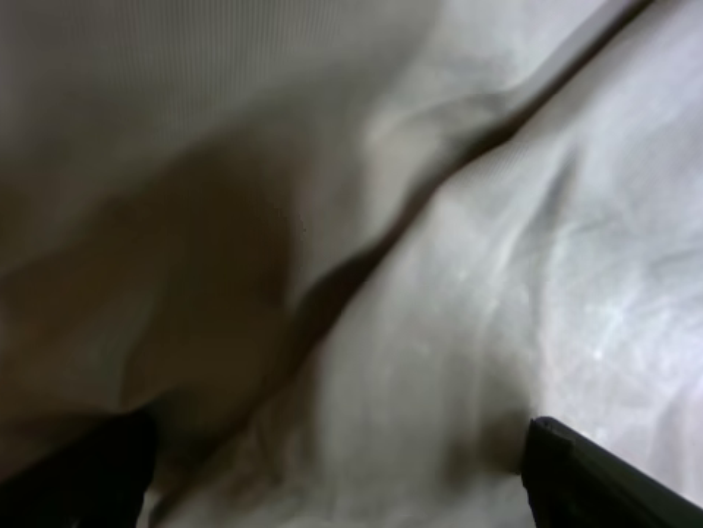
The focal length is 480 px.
Q: How far is the point at <443, 251> to the point at <259, 402>? In cm, please. Tell me briefly.
A: They're about 4.7cm apart.
Q: Tell me the distance from the camera to the point at <87, 238>. In cm, please. Tell me briefly.
A: Estimated at 8.1cm.
Q: I want to know how far the point at <261, 52> is from the point at <73, 126>. In cm, please. Tell me briefly.
A: Close to 3.3cm.
Q: What's the distance to the point at <612, 94> from the camera position? In cm, please. Tell me briefly.
A: It's 9.3cm away.
Q: How far off is the point at <73, 126> from whoever took this picture? In cm, please. Tell me briefly.
A: 7.5cm or so.
Q: what is distance of the point at <261, 52> to the camera
In cm, please. Tell me briefly.
A: Roughly 7.9cm from the viewpoint.
